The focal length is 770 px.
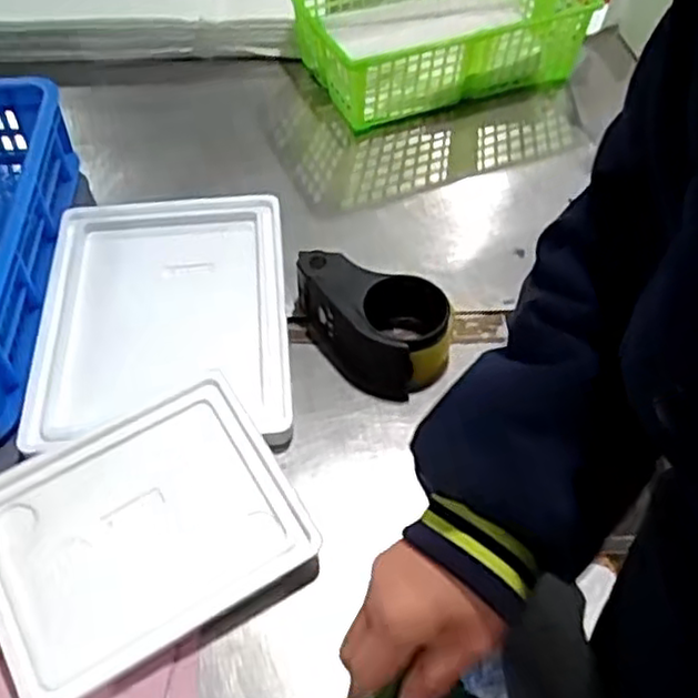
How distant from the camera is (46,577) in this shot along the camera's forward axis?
1.818 ft

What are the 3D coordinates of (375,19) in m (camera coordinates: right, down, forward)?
(0.034, -0.417, 0.964)

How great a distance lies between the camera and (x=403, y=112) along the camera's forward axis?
0.931 metres

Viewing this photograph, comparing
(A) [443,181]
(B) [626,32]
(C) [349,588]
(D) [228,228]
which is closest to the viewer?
(C) [349,588]

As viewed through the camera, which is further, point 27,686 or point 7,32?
point 7,32

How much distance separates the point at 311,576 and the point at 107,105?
2.112 feet

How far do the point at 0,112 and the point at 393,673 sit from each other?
698 mm

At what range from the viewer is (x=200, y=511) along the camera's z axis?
0.584 m

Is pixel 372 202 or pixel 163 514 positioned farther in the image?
pixel 372 202

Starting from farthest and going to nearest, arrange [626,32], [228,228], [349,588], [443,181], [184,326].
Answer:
[626,32]
[443,181]
[228,228]
[184,326]
[349,588]

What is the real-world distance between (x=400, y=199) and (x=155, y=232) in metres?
0.271

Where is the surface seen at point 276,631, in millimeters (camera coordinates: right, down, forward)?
(-52, 204, 560)

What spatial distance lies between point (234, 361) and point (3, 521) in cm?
22.9

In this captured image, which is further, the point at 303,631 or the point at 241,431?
the point at 241,431

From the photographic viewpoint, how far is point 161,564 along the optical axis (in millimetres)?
562

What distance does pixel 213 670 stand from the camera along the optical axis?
0.540 m

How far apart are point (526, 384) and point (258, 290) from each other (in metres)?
0.396

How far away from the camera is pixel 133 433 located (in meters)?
0.611

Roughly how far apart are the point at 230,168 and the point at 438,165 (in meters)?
0.264

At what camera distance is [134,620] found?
54.1 cm

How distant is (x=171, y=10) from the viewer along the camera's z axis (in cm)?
95.3

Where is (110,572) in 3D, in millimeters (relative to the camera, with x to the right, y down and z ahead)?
(-174, 163, 560)

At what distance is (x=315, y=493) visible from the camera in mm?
625
